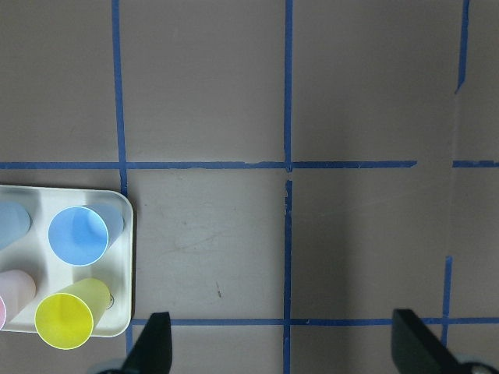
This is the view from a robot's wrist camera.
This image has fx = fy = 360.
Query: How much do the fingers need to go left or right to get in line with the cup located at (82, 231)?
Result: 25 cm left.
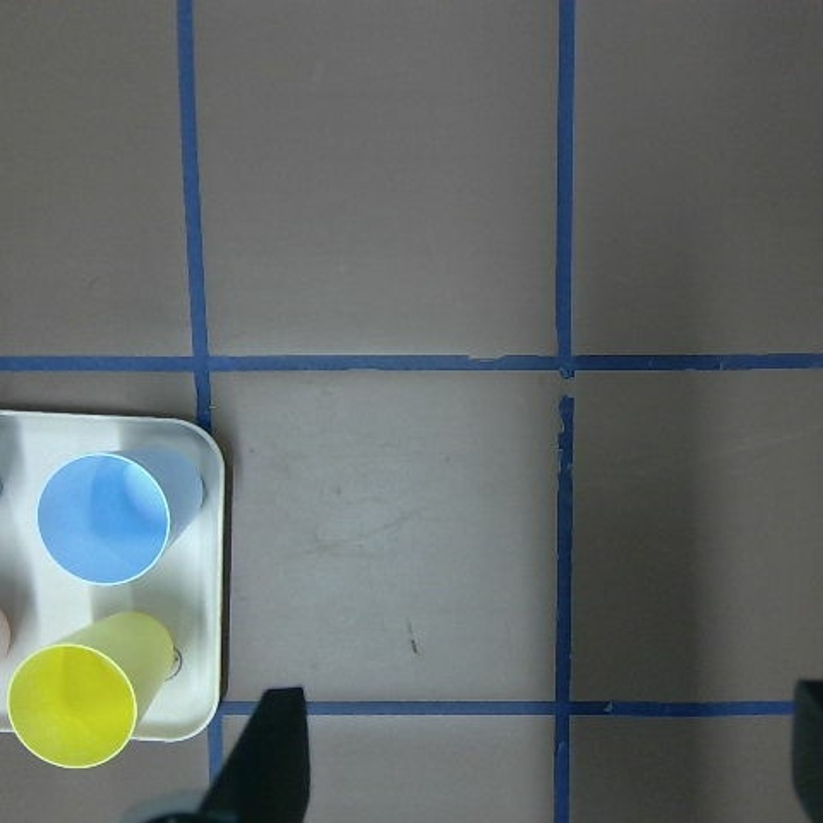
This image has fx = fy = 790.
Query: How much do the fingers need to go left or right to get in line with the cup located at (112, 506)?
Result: 25 cm left.
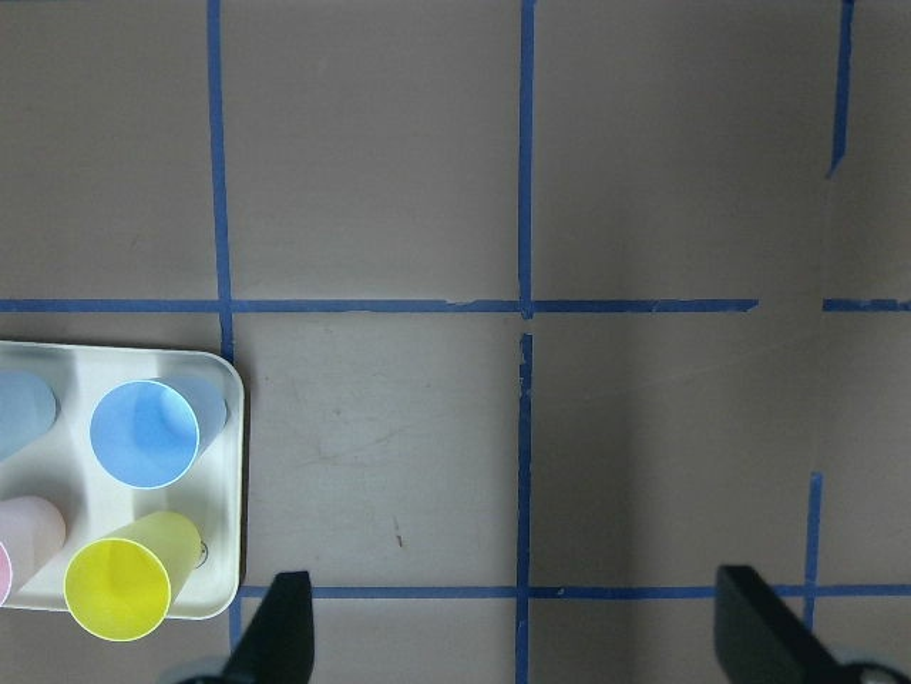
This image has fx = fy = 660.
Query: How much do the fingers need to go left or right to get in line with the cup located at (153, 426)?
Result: 25 cm left.
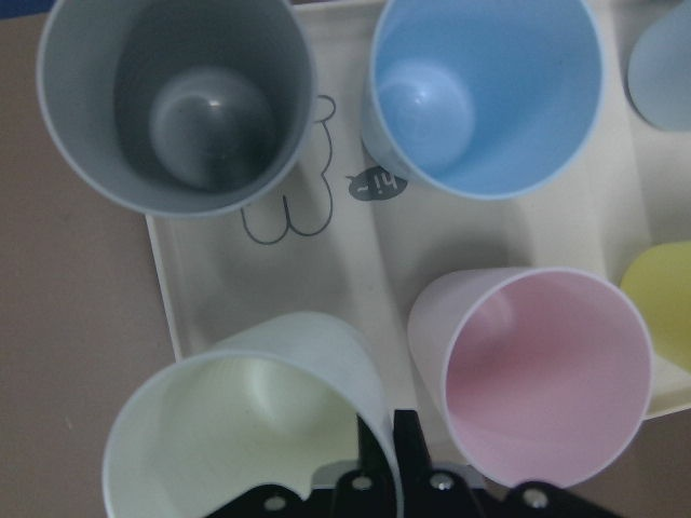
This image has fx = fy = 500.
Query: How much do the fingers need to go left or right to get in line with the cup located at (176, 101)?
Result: 9 cm left.
